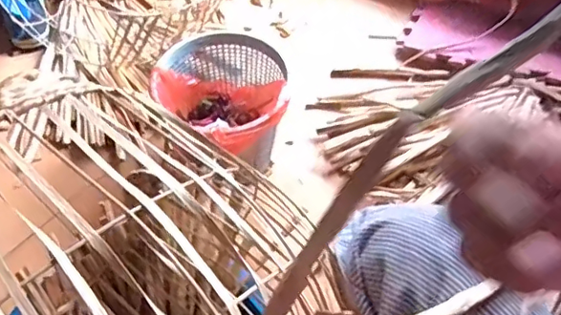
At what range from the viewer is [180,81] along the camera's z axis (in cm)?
101.8

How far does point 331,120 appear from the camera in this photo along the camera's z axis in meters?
1.138

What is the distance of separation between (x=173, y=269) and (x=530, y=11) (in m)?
0.965

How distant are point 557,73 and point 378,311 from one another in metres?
0.852

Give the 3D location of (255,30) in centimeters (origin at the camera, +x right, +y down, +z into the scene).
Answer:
(-6.2, -31.3, 132.2)

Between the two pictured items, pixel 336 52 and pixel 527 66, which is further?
pixel 336 52

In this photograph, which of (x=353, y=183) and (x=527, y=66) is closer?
(x=353, y=183)

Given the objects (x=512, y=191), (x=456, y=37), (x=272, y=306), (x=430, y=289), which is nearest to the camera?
(x=512, y=191)

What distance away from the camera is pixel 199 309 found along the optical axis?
80.8cm

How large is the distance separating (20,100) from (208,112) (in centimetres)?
61.9

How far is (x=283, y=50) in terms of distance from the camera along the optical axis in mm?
1308

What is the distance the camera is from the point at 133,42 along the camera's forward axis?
1207 mm

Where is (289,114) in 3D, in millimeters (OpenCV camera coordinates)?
(16, -92, 1152)

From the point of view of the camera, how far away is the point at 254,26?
4.354 ft

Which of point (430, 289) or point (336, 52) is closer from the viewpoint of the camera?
point (430, 289)

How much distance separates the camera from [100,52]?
4.034 feet

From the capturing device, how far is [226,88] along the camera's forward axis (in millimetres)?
1089

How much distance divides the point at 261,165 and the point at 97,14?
62.0 cm

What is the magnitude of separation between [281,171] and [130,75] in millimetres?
415

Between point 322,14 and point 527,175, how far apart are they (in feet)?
3.595

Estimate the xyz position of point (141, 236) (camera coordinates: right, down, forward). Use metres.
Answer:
(-0.208, 0.118, 0.799)

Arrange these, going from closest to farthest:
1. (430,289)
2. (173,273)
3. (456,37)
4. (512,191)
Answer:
(512,191) → (430,289) → (173,273) → (456,37)

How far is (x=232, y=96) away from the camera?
1.080 metres
